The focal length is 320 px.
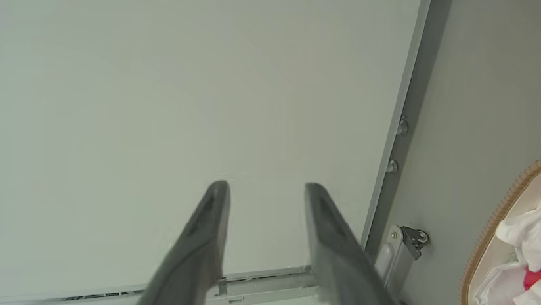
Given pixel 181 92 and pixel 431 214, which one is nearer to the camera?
pixel 181 92

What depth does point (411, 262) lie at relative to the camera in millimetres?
802

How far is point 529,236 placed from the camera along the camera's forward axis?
14.44 inches

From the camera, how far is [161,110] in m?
0.625

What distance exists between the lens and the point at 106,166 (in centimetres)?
65.5

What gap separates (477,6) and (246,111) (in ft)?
1.485

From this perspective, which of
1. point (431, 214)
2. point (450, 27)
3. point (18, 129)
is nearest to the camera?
point (18, 129)

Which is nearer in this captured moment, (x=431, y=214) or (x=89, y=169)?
(x=89, y=169)

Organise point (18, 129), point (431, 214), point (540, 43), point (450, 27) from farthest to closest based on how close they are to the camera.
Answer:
1. point (431, 214)
2. point (450, 27)
3. point (18, 129)
4. point (540, 43)

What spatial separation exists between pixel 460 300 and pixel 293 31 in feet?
1.652

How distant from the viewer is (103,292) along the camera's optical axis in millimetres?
838

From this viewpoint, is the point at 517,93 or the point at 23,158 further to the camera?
the point at 23,158

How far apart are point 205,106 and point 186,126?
5.8 centimetres

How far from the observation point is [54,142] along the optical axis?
608mm

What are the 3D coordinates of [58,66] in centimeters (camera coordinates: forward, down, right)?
(54.9, -15.2, -37.3)

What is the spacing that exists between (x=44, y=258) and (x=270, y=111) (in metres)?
0.656

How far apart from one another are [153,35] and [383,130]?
0.514 meters

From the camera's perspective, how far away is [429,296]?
0.745 m

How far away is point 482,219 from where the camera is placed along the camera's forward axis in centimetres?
58.8

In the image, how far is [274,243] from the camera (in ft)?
2.818

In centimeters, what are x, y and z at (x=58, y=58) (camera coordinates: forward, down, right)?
(54.4, -16.4, -37.0)

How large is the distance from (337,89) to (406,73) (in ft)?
0.484

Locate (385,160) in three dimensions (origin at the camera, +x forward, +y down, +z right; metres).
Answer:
(0.781, 0.021, 0.275)
